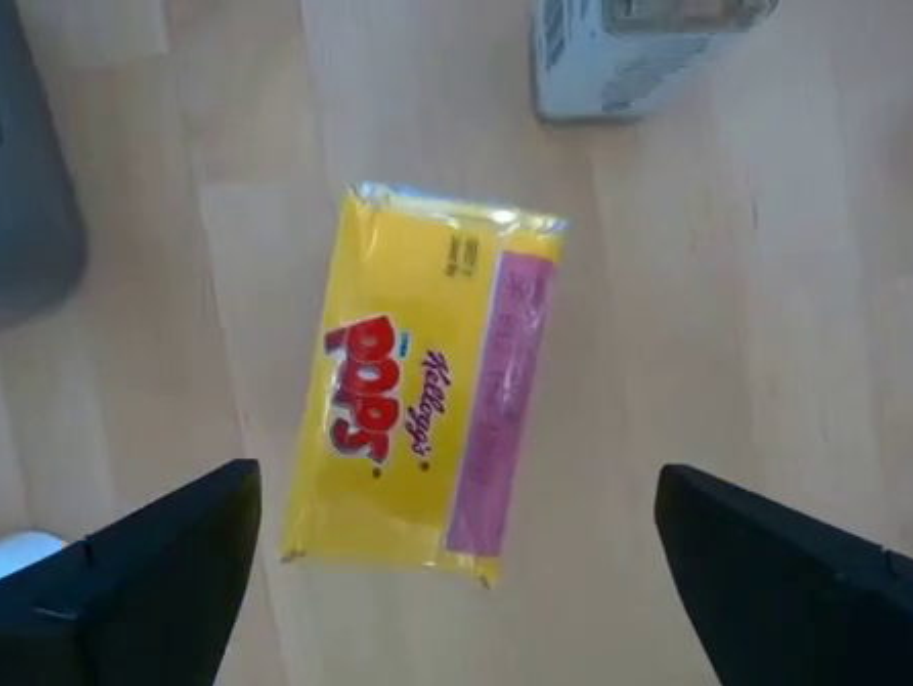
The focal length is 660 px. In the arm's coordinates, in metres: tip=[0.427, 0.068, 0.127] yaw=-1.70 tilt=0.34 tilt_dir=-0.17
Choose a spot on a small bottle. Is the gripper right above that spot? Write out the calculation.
Small bottle: at (619, 48)
Spot straight below the gripper: (451, 482)
Gap right in the image ~ 0.050 m
Gap up in the image ~ 0.104 m
Image right, in the arm's axes = (cos(yaw), sin(yaw)) = (cos(-1.70), sin(-1.70)) = (-0.129, -0.992)
Image up, in the arm's axes = (-sin(yaw), cos(yaw)) = (0.992, -0.129)
Move = gap right * image right + gap up * image up = 0.050 * (-0.129, -0.992) + 0.104 * (0.992, -0.129) = (0.097, -0.063) m
New position = tip + move = (0.427, 0.068) + (0.097, -0.063) = (0.524, 0.005) m
Length of the move = sqrt(0.097**2 + (-0.063)**2) = 0.116 m
Lined up (within 0.02 m)? 0.116 >= 0.02, so no
